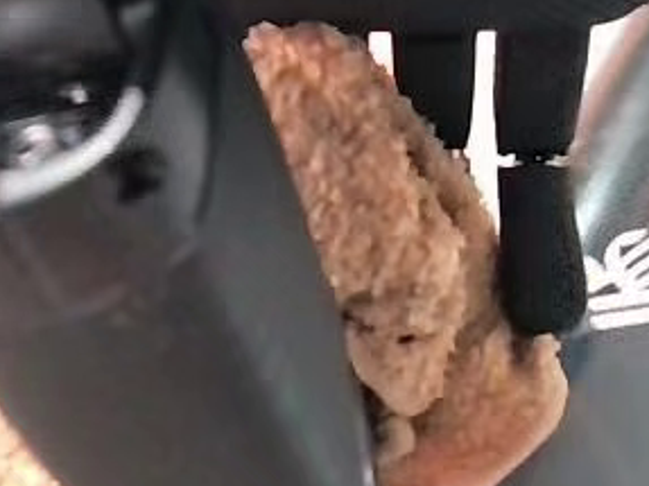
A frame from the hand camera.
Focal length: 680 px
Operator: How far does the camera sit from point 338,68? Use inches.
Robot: 3.6
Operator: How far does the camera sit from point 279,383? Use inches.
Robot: 3.0
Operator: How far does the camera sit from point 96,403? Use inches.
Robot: 2.8
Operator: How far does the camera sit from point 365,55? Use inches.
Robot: 3.6
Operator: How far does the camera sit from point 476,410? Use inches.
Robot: 4.2
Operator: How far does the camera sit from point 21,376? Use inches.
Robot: 2.7
